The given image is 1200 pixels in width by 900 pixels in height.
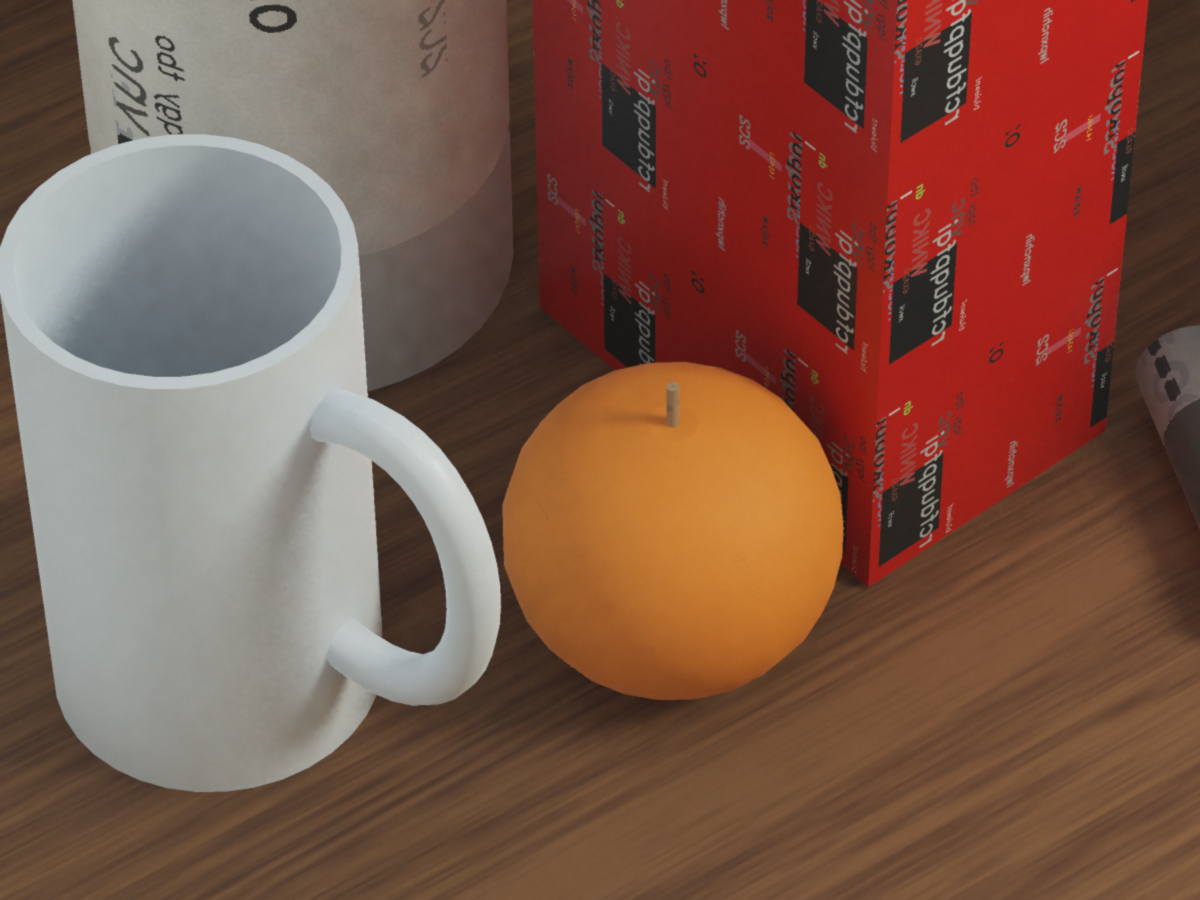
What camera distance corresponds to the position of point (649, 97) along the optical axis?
95.6cm

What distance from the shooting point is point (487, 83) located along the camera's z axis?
991 mm

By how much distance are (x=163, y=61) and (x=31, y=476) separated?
0.316ft

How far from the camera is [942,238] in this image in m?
0.925

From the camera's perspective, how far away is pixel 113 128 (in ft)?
3.243

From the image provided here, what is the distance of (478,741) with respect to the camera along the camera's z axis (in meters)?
0.959

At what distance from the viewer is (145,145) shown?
2.983 feet

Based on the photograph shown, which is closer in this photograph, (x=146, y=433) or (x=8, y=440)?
(x=146, y=433)

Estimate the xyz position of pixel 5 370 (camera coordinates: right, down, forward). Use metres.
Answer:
(-0.125, -0.017, 1.028)

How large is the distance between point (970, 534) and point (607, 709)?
8.7 centimetres

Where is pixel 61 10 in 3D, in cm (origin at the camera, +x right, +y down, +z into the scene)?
(-12.2, -9.9, 110.4)

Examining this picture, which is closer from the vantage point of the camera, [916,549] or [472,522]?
[472,522]

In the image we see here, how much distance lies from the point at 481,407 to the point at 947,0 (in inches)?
7.13

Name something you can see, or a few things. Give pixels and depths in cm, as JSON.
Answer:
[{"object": "mug", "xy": [218, 474], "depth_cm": 88.5}]

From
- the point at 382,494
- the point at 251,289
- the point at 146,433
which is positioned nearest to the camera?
the point at 146,433

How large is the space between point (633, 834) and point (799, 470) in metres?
0.077

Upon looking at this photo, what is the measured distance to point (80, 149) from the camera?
1073 millimetres

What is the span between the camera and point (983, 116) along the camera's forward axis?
0.909m
